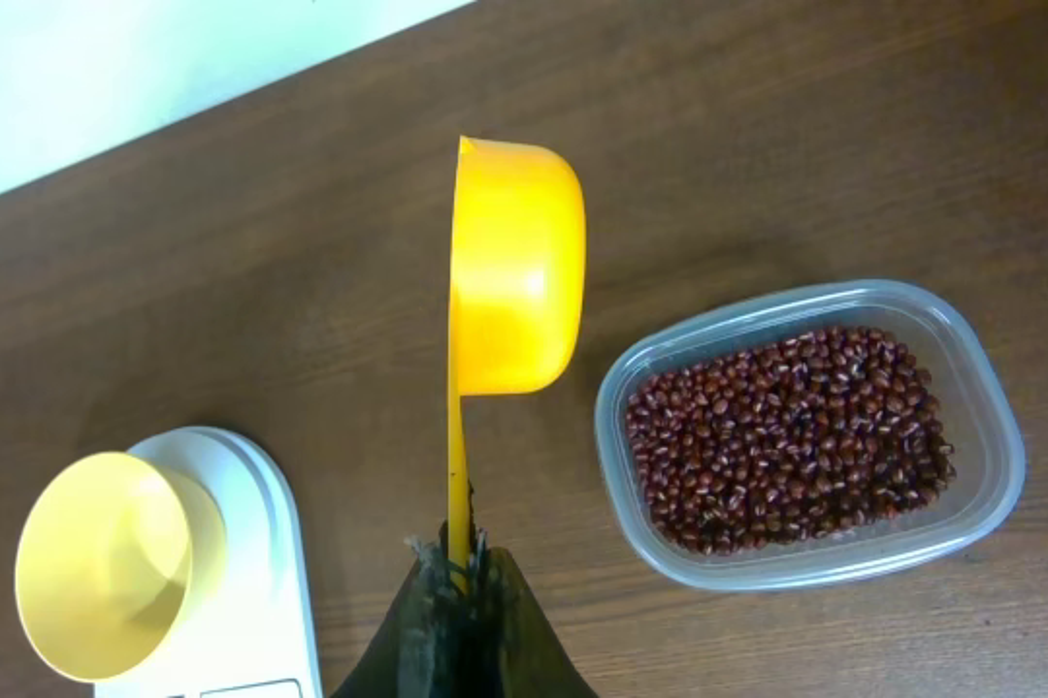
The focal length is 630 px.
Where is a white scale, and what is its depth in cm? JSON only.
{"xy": [237, 652], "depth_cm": 37.1}
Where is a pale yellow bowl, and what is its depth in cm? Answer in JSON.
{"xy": [121, 555], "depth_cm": 38.6}
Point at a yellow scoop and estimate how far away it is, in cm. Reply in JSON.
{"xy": [517, 225], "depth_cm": 11.1}
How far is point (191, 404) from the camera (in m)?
0.45
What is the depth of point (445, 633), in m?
0.07
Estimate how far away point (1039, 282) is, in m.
0.32
